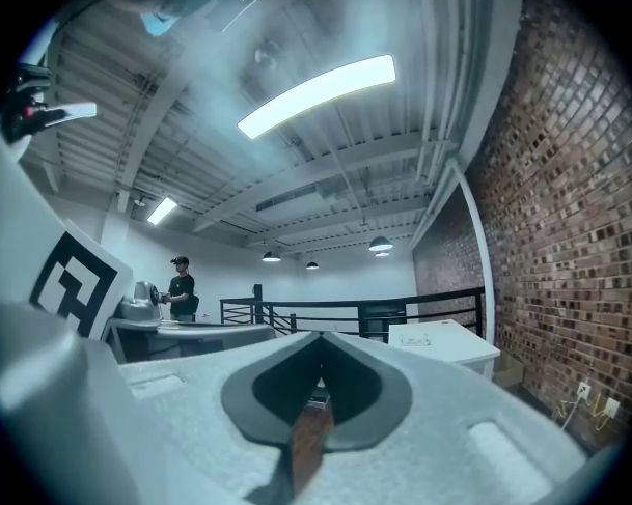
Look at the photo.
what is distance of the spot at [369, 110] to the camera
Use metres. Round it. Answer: 1.4 m
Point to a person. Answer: [182, 290]
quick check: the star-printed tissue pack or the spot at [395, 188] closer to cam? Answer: I can't answer that: there isn't a star-printed tissue pack in the photo.
